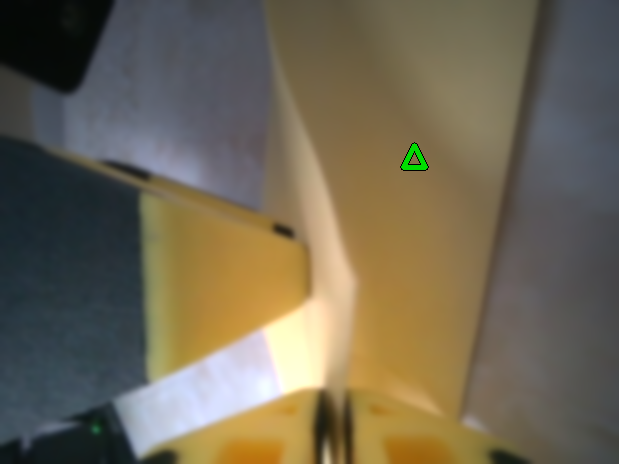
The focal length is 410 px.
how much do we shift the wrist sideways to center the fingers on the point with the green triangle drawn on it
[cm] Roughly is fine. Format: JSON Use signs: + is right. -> {"right_cm": 2}
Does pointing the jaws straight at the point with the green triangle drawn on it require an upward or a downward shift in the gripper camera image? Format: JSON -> {"result": "up"}
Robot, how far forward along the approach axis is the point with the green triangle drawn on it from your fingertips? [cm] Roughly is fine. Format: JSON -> {"result_cm": 3}
